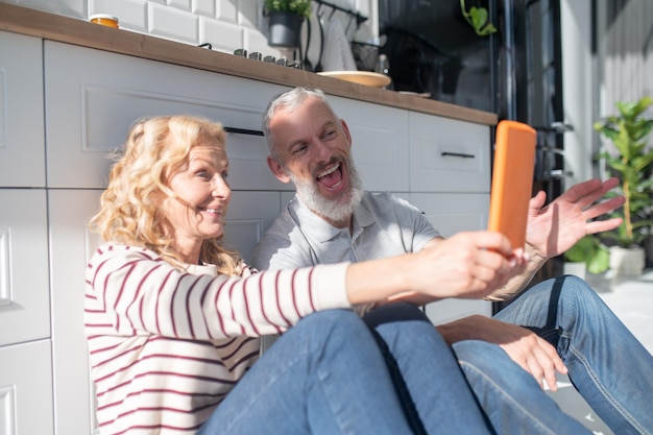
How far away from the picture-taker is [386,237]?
1.38m

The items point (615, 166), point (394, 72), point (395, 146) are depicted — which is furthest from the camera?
point (615, 166)

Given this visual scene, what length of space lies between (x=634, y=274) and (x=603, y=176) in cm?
89

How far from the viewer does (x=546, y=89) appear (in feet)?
9.18

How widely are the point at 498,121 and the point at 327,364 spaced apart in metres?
1.67

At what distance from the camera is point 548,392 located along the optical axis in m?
1.78

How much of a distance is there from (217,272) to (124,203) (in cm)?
20

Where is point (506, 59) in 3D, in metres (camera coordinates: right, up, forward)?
(0.75, 0.65, 2.39)

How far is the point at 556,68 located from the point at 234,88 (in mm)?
2148

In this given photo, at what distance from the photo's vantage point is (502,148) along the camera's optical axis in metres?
0.77

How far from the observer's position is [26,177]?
93cm

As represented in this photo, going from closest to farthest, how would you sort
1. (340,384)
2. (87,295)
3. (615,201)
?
(340,384) → (87,295) → (615,201)

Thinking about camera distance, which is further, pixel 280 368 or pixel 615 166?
pixel 615 166

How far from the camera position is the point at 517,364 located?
2.97 ft

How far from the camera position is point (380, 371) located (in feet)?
2.41

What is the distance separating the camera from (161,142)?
953 mm

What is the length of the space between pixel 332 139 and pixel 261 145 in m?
0.17

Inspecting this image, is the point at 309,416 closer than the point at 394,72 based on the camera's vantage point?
Yes

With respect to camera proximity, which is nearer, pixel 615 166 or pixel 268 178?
pixel 268 178

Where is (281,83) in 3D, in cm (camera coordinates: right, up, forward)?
(-11, 32, 137)

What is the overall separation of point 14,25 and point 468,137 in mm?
1481

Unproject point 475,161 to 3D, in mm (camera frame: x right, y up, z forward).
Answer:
(531, 201, 2059)

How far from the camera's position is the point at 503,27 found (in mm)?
2387
